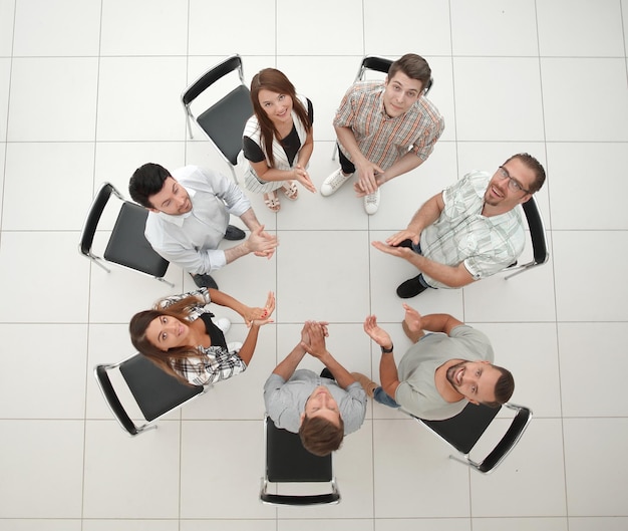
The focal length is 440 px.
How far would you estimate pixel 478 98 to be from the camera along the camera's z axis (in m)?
3.46

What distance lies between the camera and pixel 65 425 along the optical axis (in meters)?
3.11

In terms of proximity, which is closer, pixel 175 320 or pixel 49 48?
pixel 175 320

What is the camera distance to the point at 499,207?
2.17m

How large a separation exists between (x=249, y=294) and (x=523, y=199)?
1.93 m

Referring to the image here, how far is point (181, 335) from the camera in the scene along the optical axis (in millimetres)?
2234

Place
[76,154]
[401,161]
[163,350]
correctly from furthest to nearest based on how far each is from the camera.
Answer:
1. [76,154]
2. [401,161]
3. [163,350]

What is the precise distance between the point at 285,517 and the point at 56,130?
334 cm

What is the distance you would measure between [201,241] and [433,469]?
2.27m

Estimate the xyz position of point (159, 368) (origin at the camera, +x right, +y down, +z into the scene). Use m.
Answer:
(-0.95, 0.64, 2.68)

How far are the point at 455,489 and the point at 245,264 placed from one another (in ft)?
7.25

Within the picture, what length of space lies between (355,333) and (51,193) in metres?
2.53

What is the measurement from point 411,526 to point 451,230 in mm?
2136

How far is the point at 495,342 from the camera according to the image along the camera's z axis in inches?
127

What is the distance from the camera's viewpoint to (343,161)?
2992 mm

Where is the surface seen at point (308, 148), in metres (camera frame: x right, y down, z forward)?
(-0.03, -0.71, 2.64)

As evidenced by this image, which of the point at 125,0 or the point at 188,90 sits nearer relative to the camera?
the point at 188,90

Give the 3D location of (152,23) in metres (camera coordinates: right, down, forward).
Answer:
(-1.27, -1.91, 3.44)

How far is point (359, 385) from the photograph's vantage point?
8.43ft

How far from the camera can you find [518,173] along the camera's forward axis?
205 centimetres

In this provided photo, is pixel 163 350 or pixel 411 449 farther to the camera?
pixel 411 449

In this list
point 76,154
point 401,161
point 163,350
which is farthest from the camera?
point 76,154

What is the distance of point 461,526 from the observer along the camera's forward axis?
3080 mm
